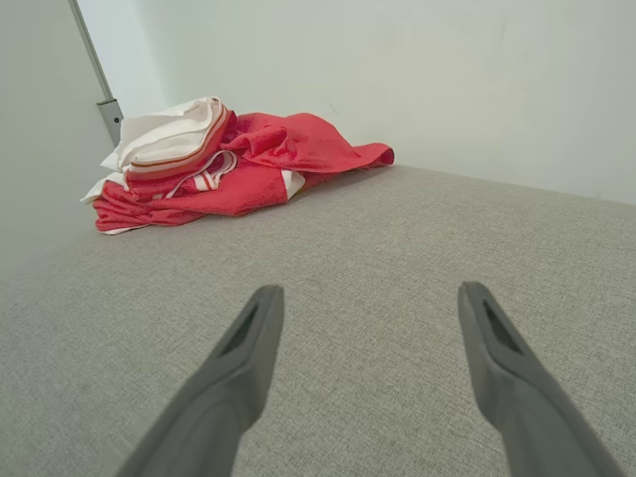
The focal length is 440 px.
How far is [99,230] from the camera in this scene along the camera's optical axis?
1.570 ft

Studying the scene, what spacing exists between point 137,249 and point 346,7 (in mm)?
492

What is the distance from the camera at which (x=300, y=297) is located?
0.966 feet

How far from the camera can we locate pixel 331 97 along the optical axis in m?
0.77

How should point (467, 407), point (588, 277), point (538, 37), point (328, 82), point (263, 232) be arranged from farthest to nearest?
point (328, 82) → point (538, 37) → point (263, 232) → point (588, 277) → point (467, 407)

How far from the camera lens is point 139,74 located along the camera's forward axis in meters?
1.16

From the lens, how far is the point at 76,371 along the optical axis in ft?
0.98

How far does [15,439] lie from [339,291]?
0.680 feet

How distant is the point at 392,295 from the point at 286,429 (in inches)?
4.10

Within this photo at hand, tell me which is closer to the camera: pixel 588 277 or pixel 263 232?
pixel 588 277

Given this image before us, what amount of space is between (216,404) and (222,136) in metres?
0.44

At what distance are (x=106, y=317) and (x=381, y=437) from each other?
9.16 inches

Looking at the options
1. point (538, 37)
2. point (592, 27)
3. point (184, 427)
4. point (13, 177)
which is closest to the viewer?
point (184, 427)

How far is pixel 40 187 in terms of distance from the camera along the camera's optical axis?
1044 mm

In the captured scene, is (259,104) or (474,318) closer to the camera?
(474,318)

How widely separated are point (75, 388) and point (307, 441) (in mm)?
164

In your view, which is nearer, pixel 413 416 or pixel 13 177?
pixel 413 416

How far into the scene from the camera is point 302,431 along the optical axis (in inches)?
8.33

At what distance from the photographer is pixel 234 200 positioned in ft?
1.37

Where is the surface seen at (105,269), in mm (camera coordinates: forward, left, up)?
(403, 182, -27)

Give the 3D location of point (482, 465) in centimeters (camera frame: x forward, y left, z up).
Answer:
(17.4, -6.9, -9.7)

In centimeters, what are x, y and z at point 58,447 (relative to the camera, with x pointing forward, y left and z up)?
(25.4, 14.2, -11.5)

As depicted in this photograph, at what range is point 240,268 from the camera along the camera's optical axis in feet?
1.13
